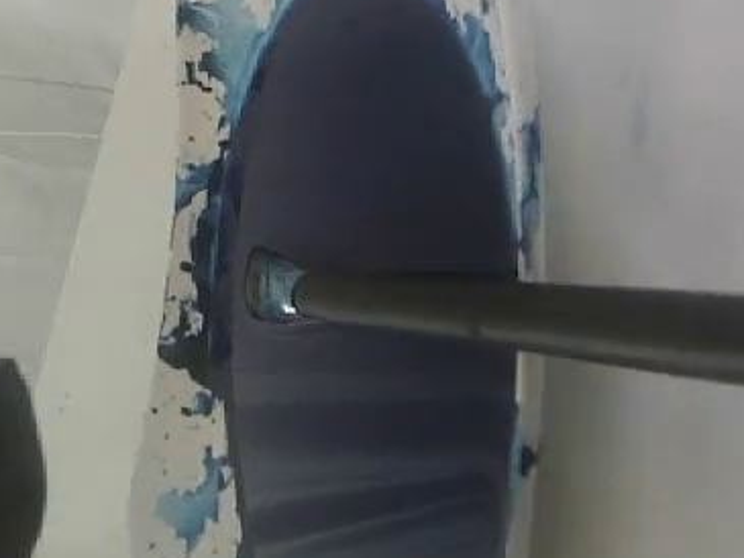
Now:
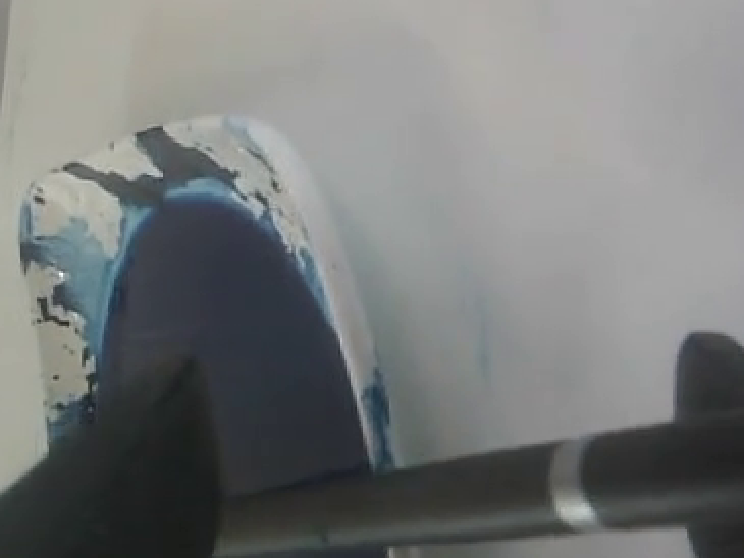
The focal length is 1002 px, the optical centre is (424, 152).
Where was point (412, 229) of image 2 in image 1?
[586, 7]
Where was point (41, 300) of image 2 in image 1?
[189, 64]
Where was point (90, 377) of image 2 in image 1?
[223, 144]
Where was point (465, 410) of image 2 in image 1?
[609, 185]
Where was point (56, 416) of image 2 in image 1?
[185, 175]
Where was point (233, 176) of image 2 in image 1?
out of view
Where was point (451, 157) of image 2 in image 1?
out of view
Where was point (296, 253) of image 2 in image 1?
[459, 19]
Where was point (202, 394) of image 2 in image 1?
on the gripper
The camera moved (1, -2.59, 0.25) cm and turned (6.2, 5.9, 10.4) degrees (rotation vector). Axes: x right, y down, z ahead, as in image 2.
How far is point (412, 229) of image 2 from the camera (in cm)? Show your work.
In image 1: (586, 7)
Lens distortion: small
Without the rotation = (586, 7) rotated by (-6.2, -5.9, -10.4) degrees = (462, 100)
Disparity in y = 100 - 229 = -129 px
Pixels from centre = 100 - 152 = -52 px
Depth = (focal length * move down - pixels from centre * move ahead) / disparity = (1002 * (-2.59) - (-52) * 0.25) / (-129) = (-2595.18 - (-13)) / (-129) = -2582.18 / (-129) = 20.0 cm
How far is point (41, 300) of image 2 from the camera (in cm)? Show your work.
In image 1: (189, 64)
Lens distortion: small
Without the rotation = (189, 64) rotated by (-6.2, -5.9, -10.4) degrees = (75, 226)
Disparity in y = 226 - 300 = -74 px
Pixels from centre = 226 - 152 = 74 px
Depth = (focal length * move down - pixels from centre * move ahead) / disparity = (1002 * (-2.59) - 74 * 0.25) / (-74) = (-2595.18 - 18.5) / (-74) = -2613.68 / (-74) = 35.3 cm
